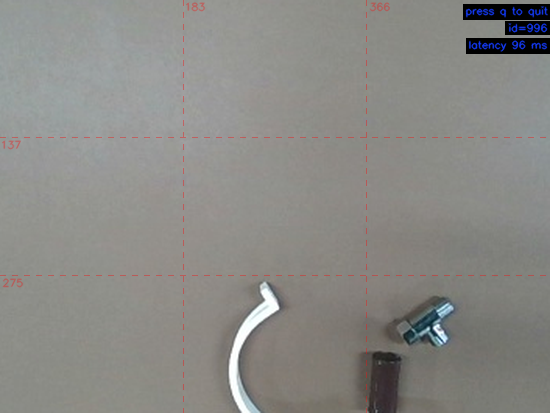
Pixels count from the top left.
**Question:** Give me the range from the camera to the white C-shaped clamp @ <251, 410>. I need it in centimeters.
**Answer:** 61.4 centimetres

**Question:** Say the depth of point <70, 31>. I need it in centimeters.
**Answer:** 59.8 centimetres

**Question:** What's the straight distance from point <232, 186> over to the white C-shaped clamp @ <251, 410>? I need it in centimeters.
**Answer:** 23.2 centimetres

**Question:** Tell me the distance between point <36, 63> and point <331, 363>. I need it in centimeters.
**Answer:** 42.6 centimetres

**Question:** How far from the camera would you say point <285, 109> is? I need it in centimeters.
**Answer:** 60.0 centimetres

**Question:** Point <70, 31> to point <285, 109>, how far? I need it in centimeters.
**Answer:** 22.5 centimetres

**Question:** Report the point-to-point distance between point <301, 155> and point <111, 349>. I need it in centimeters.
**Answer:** 28.4 centimetres

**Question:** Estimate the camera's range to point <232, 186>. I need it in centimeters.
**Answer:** 60.9 centimetres

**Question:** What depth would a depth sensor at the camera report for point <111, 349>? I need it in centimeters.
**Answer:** 62.7 centimetres

